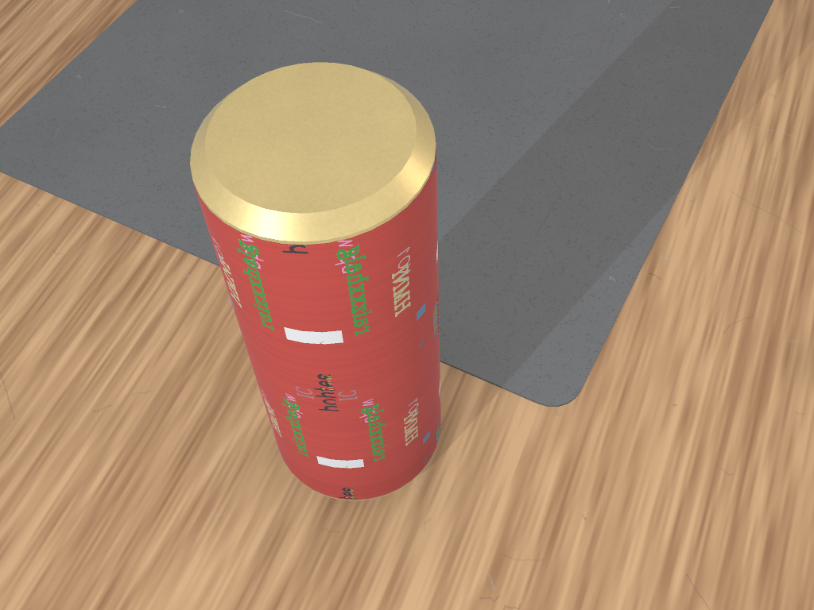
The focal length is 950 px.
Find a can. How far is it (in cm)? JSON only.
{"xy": [331, 267], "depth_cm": 19.7}
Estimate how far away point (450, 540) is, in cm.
28.8
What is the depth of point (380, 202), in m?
0.19
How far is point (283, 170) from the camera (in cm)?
19.6
